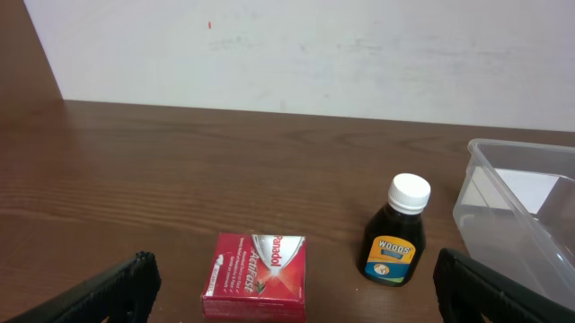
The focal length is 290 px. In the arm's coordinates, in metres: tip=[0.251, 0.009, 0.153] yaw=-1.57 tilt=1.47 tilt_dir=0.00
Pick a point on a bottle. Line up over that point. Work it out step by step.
Bottle: pixel (393, 237)
Going straight down, the gripper lands: below the image
Error right in the image ≈ 0.094 m
Error up in the image ≈ 0.114 m
Image right, in the arm's axes = (cos(yaw), sin(yaw)) = (cos(-1.57), sin(-1.57)) = (0.001, -1.000)
Image up, in the arm's axes = (-sin(yaw), cos(yaw)) = (1.000, 0.001)
Move = error right × image right + error up × image up = 0.094 × (0.001, -1.000) + 0.114 × (1.000, 0.001) = (0.114, -0.094) m
Target = tip + move = (0.251, 0.009) + (0.114, -0.094) = (0.365, -0.085) m
Length of the move = √(0.114² + (-0.094)²) = 0.148 m
Lined up before moving (within 0.02 m)? 0.148 ≥ 0.02, so no
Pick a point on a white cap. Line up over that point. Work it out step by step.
White cap: pixel (410, 189)
Going straight down, the gripper lands: below the image
Error right in the image ≈ 0.098 m
Error up in the image ≈ 0.121 m
Image right, in the arm's axes = (cos(yaw), sin(yaw)) = (cos(-1.57), sin(-1.57)) = (0.001, -1.000)
Image up, in the arm's axes = (-sin(yaw), cos(yaw)) = (1.000, 0.001)
Move = error right × image right + error up × image up = 0.098 × (0.001, -1.000) + 0.121 × (1.000, 0.001) = (0.121, -0.098) m
Target = tip + move = (0.251, 0.009) + (0.121, -0.098) = (0.372, -0.089) m
Length of the move = √(0.121² + (-0.098)²) = 0.156 m
Lined up before moving (within 0.02 m)? 0.156 ≥ 0.02, so no
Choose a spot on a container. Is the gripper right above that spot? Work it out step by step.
Container: pixel (514, 211)
Going straight down, the gripper lands: below the image
Error right in the image ≈ 0.188 m
Error up in the image ≈ 0.118 m
Image right, in the arm's axes = (cos(yaw), sin(yaw)) = (cos(-1.57), sin(-1.57)) = (0.001, -1.000)
Image up, in the arm's axes = (-sin(yaw), cos(yaw)) = (1.000, 0.001)
Move = error right × image right + error up × image up = 0.188 × (0.001, -1.000) + 0.118 × (1.000, 0.001) = (0.118, -0.188) m
Target = tip + move = (0.251, 0.009) + (0.118, -0.188) = (0.369, -0.179) m
Length of the move = √(0.118² + (-0.188)²) = 0.222 m
Lined up (within 0.02 m)? 0.222 ≥ 0.02, so no
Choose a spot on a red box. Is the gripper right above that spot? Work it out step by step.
Red box: pixel (254, 291)
Going straight down, the gripper lands: below the image
Error right in the image ≈ -0.021 m
Error up in the image ≈ 0.084 m
Image right, in the arm's axes = (cos(yaw), sin(yaw)) = (cos(-1.57), sin(-1.57)) = (0.001, -1.000)
Image up, in the arm's axes = (-sin(yaw), cos(yaw)) = (1.000, 0.001)
Move = error right × image right + error up × image up = -0.021 × (0.001, -1.000) + 0.084 × (1.000, 0.001) = (0.084, 0.021) m
Target = tip + move = (0.251, 0.009) + (0.084, 0.021) = (0.335, 0.030) m
Length of the move = √(0.084² + 0.021²) = 0.087 m
Lined up (within 0.02 m)? 0.087 ≥ 0.02, so no
